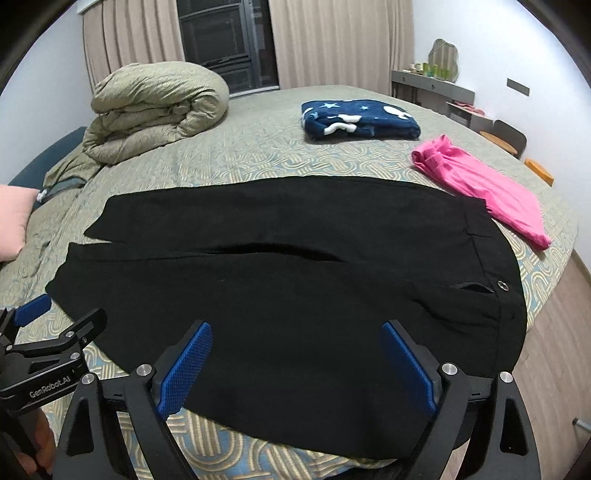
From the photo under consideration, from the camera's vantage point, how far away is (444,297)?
0.171 metres

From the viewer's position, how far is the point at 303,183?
339 mm

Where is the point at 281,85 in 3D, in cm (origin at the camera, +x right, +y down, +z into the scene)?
(-14.1, -150.4, 157.2)

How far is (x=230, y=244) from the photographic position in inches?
9.57

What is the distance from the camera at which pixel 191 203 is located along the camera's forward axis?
34.4cm

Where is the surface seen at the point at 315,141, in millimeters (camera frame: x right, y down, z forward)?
(41, -257, 459)

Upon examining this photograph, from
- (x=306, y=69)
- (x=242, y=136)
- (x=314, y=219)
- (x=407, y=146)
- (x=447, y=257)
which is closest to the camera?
(x=447, y=257)

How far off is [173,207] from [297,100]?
815 millimetres

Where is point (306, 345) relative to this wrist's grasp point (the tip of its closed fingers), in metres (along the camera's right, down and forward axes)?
(0.006, 0.032, 0.038)

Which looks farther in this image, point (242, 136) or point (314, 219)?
point (242, 136)

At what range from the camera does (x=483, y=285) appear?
0.167 metres

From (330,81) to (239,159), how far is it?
6.249 ft

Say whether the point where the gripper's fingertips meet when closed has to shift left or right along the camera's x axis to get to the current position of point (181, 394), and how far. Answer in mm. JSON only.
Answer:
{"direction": "left", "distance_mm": 47}

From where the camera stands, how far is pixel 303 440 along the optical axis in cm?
11.9

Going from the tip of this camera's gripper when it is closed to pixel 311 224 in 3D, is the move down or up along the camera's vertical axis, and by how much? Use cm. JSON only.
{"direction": "up", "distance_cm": 7.5}

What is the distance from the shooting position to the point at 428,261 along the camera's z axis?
0.211m

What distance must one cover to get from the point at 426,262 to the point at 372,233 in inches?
2.77

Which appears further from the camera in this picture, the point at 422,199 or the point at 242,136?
the point at 242,136

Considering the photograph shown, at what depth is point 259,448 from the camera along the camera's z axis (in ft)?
0.398

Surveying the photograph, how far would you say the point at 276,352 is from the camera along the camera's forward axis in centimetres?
16.6

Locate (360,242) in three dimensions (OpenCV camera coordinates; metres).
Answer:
(0.068, -0.016, 0.239)

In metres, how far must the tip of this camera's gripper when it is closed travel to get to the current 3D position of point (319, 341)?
0.051

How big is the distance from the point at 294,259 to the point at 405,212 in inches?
6.42

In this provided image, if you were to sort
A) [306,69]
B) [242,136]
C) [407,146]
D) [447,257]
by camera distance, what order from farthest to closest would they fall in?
[306,69] → [242,136] → [407,146] → [447,257]

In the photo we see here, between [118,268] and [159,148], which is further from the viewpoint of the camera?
[159,148]

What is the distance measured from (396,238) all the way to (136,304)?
308mm

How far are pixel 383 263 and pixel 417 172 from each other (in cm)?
24.4
